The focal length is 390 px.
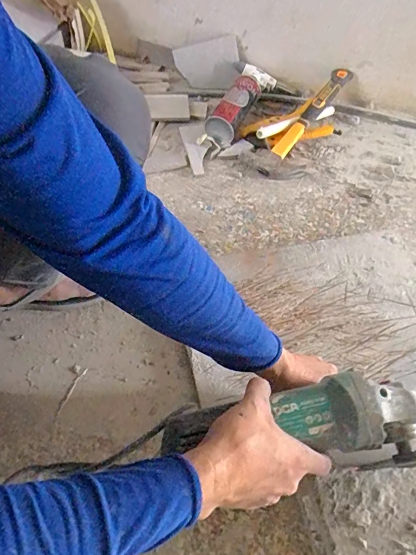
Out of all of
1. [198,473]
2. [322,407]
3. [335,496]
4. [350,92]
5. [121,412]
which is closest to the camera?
[198,473]

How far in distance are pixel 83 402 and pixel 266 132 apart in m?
0.64

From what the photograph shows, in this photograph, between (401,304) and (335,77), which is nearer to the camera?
(401,304)

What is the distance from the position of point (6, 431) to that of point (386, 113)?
1.00 m

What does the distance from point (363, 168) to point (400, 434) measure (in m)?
0.62

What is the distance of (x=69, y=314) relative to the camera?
0.63 m

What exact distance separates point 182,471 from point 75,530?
8.1 cm

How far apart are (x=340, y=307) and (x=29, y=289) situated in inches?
19.08

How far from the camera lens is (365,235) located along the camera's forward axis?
72.1cm

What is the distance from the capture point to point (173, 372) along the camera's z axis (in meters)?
0.59

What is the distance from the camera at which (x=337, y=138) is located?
86.9 centimetres

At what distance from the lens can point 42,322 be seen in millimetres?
623

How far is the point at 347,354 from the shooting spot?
0.59 meters

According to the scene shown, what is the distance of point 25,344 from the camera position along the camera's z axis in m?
0.60

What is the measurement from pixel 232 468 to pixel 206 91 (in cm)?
85.8

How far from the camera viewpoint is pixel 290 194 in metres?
0.78

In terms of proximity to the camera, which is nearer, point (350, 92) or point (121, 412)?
point (121, 412)

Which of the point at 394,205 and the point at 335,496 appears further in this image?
the point at 394,205

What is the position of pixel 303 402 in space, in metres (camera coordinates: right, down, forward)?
(0.092, 0.121, 0.377)

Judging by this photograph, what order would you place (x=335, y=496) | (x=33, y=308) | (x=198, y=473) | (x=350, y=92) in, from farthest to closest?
(x=350, y=92)
(x=33, y=308)
(x=335, y=496)
(x=198, y=473)

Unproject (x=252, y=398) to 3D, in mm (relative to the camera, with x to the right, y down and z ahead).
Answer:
(41, 112, 361)

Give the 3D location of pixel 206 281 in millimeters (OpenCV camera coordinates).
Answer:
(-2, 4, 359)

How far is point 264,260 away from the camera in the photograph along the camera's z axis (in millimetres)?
673
